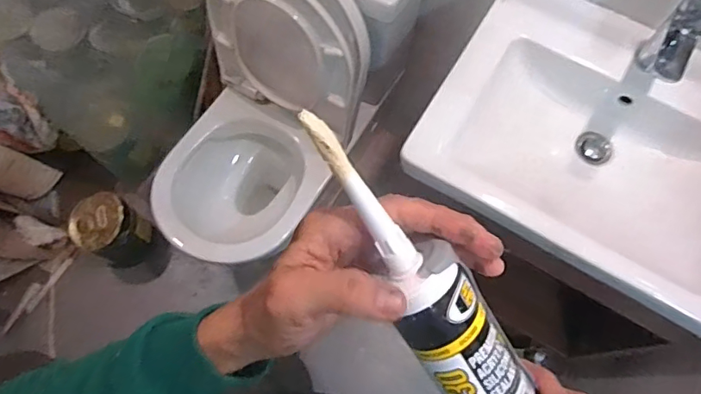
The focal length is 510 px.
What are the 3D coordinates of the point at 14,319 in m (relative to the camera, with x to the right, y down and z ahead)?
(-0.979, 0.356, 1.526)

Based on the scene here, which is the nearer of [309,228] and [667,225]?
[309,228]

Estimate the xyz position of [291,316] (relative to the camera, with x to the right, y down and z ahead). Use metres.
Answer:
(-0.028, 0.059, 0.253)

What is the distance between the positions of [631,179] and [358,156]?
1.00 meters

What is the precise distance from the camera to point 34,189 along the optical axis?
174.1 centimetres

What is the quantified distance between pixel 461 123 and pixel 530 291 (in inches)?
27.44

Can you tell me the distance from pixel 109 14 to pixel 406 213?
1.73 meters

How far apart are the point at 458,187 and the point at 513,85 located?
211 mm

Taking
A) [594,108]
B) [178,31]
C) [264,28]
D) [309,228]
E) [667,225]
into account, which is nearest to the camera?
[309,228]

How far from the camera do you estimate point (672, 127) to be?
82.4 centimetres

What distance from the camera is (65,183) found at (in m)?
1.67

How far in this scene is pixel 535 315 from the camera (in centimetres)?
131.5

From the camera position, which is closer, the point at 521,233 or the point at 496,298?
the point at 521,233

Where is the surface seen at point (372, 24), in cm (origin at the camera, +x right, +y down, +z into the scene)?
(4.6, -34.1, 98.4)

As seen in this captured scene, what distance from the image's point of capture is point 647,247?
30.25 inches

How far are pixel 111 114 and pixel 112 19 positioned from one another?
0.38 meters

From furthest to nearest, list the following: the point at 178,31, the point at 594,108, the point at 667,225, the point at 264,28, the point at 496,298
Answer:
1. the point at 178,31
2. the point at 496,298
3. the point at 264,28
4. the point at 594,108
5. the point at 667,225

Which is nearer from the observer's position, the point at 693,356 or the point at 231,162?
the point at 693,356

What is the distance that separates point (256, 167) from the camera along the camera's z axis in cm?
141.9

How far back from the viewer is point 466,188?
79.4 centimetres

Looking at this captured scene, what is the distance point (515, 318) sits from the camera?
4.401 ft

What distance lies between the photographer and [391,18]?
97.7cm

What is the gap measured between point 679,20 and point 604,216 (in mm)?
315
